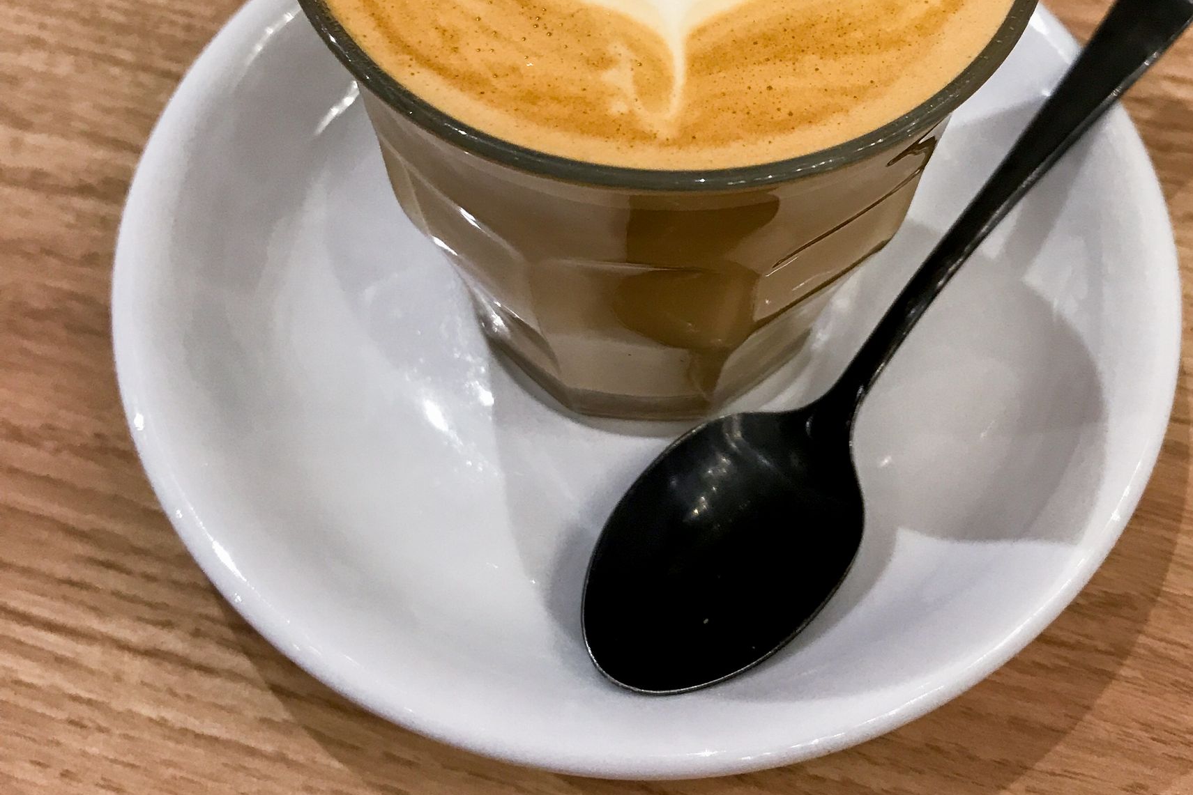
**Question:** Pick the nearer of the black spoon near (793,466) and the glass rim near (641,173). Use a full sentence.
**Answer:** Looking at the black spoon near (793,466) and the glass rim near (641,173), what sits nearer the lens is the glass rim.

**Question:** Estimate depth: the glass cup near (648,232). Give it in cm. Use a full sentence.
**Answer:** In this image, the depth of the glass cup near (648,232) is roughly 18.3 centimeters.

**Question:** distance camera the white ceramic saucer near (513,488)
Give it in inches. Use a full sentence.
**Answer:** Seen from the camera, the white ceramic saucer near (513,488) lies at a depth of 8.5 inches.

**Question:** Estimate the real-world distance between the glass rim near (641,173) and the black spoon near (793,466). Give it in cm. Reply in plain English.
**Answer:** Straight-line distance, the glass rim near (641,173) to the black spoon near (793,466): 6.4 centimeters.

